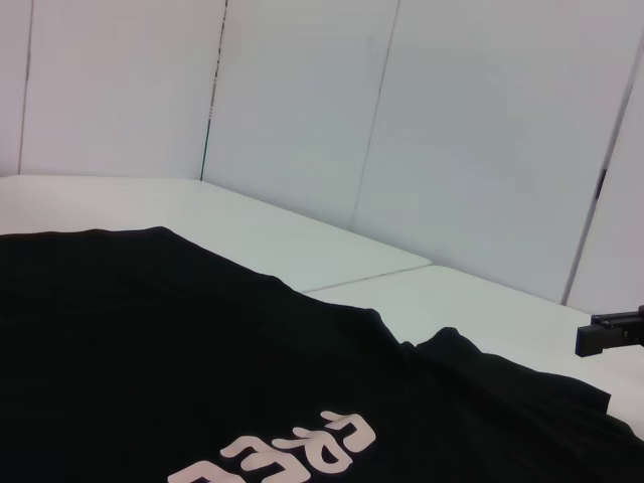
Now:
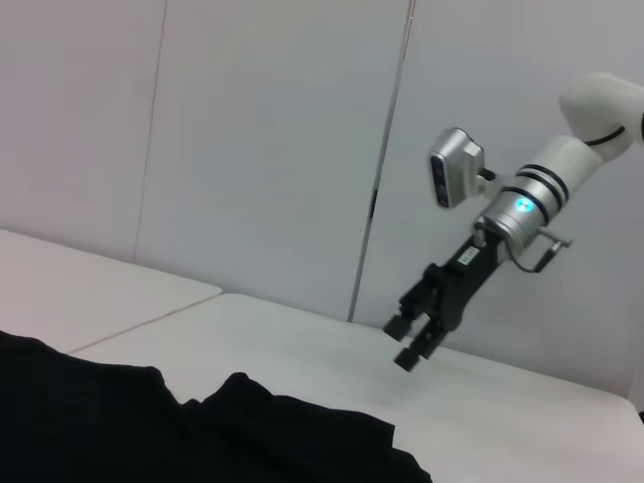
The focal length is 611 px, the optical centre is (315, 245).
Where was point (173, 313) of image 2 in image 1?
[386, 275]
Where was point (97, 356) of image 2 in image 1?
[323, 298]
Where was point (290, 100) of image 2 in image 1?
[517, 76]
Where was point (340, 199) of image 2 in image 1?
[563, 178]
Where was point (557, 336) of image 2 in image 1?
out of view
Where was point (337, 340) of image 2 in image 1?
[548, 319]
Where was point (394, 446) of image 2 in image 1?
[610, 413]
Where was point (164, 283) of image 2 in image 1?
[377, 250]
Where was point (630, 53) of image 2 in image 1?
out of view
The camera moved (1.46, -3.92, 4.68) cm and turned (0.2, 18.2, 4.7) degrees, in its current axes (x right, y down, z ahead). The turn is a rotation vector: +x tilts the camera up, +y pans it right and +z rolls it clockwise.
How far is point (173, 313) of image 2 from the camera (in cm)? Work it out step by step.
Same point in image 1: (386, 275)
Lens distortion: small
Without the rotation = (386, 275) rotated by (-0.2, -18.2, -4.7) degrees = (192, 280)
Disparity in y = 280 − 313 = -33 px
Pixels from centre = 280 − 245 = 35 px
Depth = (focal length × move down − pixels from centre × move ahead) ÷ disparity = (611 × (-3.92) − 35 × 4.68) ÷ (-33) = (-2395.12 − 163.8) ÷ (-33) = -2558.92 ÷ (-33) = 77.5 cm
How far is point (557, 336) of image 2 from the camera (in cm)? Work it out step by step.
Same point in image 1: out of view, so can't triangulate
Depth by eye ≈ 78.7 cm
